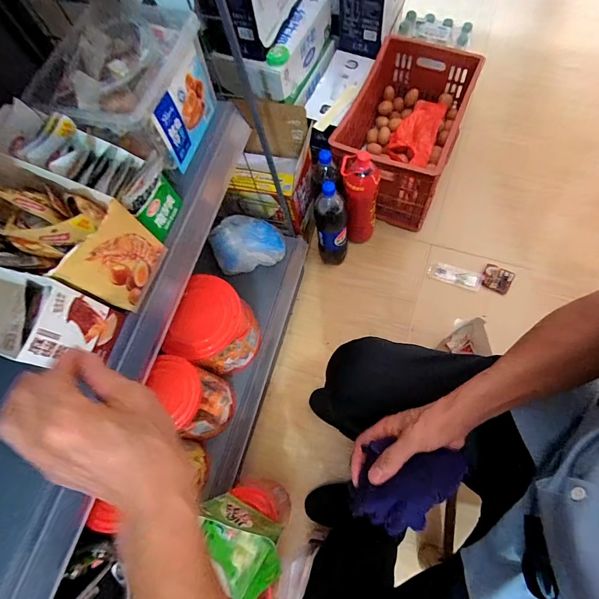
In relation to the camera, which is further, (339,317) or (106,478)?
(339,317)

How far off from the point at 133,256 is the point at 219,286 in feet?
0.861

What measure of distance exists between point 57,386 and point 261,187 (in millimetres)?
693

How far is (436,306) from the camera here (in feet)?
3.112

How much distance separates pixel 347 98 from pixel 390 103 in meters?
0.223

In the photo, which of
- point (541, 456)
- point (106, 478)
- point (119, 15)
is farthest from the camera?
point (119, 15)

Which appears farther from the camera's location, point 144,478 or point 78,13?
point 78,13

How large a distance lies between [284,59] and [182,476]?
0.957 m

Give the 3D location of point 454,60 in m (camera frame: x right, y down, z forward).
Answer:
(0.433, -0.657, 0.938)

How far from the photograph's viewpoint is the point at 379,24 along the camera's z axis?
96.4cm

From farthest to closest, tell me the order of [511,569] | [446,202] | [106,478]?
[446,202]
[511,569]
[106,478]

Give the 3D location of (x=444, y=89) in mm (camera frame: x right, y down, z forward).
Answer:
(465, -663, 1076)

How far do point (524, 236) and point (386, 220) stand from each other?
1.436ft

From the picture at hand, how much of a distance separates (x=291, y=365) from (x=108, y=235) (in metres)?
0.633

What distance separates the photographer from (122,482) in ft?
0.724

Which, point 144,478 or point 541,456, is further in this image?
point 541,456

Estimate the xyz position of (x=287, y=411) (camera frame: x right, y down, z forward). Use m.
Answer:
(-0.027, 0.295, 0.885)

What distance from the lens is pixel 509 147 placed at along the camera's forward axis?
3.569 feet

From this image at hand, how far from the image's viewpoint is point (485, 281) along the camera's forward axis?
37.51 inches

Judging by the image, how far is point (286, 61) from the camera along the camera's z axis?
2.909ft

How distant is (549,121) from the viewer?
1.085 meters

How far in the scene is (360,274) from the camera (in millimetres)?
1028

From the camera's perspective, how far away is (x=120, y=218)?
0.399 meters
